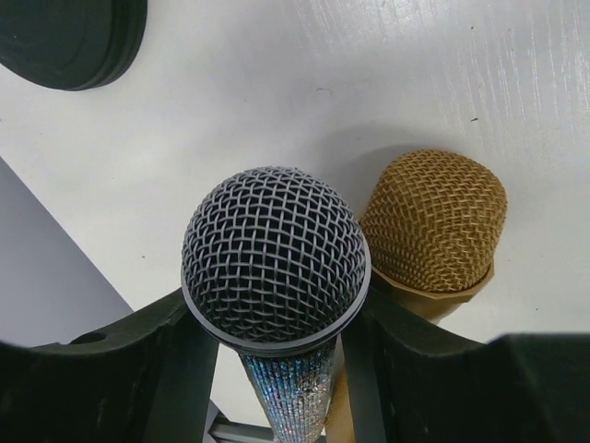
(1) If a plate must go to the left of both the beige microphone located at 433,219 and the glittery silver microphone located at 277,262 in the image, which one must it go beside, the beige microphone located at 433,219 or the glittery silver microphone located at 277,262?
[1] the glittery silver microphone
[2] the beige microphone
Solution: [1] the glittery silver microphone
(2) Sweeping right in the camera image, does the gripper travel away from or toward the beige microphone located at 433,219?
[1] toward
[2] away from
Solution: [1] toward
